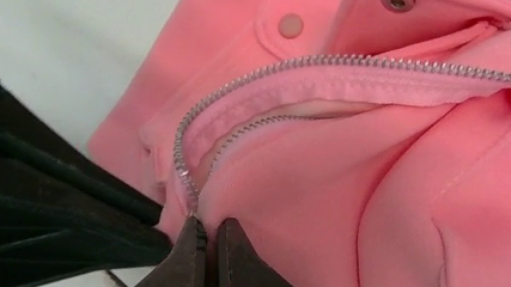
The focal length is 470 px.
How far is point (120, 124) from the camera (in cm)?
34.6
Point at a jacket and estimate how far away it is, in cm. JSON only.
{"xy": [365, 85], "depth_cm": 16.9}
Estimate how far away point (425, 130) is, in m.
0.192
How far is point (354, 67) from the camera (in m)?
0.166
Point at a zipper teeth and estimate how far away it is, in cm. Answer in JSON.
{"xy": [354, 60], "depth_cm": 16.6}
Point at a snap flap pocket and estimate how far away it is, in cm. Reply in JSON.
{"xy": [293, 18], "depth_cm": 28.8}
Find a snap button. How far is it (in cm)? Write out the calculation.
Pixel: (397, 1)
Edges: (382, 1), (414, 1)
Apparent span = 414 - 382 = 32 px
Physical span: about 1.4 cm
Distance = focal length * physical span / apparent span = 470 * 1.4 / 32 = 20.6 cm
